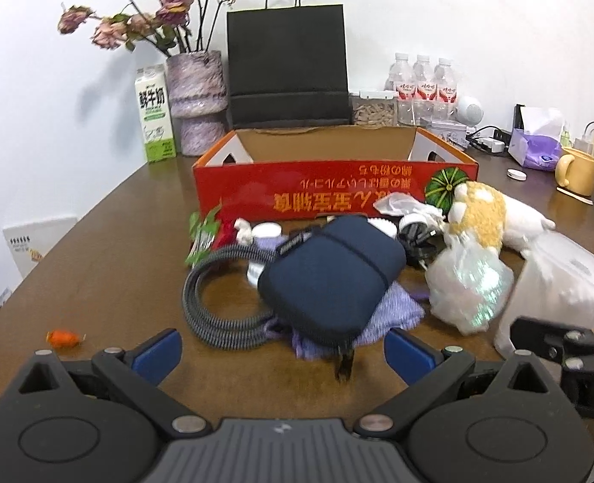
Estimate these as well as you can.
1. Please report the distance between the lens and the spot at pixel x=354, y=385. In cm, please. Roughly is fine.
18 cm
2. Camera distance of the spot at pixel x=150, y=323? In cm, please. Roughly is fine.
23 cm
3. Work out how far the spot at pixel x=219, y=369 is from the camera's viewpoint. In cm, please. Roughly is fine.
19 cm
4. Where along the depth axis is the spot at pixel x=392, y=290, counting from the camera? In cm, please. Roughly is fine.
24 cm
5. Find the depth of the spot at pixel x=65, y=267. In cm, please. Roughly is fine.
31 cm
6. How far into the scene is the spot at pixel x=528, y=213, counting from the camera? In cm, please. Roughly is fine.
27 cm
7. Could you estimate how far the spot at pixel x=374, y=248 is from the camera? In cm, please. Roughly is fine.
24 cm
